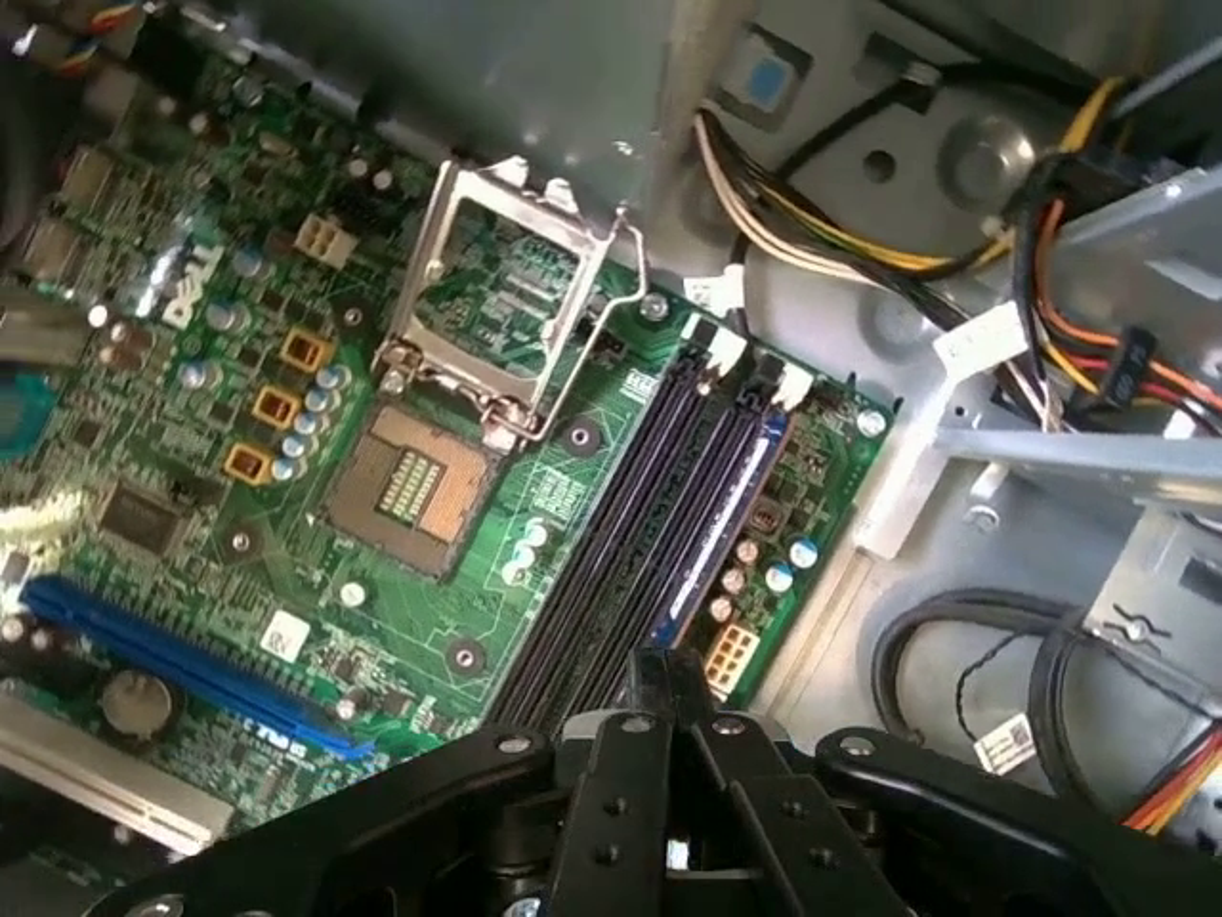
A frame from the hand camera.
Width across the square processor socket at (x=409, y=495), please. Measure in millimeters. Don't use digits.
Forty millimetres.
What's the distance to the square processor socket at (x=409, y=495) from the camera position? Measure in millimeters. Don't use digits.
Two hundred twenty-two millimetres.
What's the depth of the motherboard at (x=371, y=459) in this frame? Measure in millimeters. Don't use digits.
Two hundred nineteen millimetres.
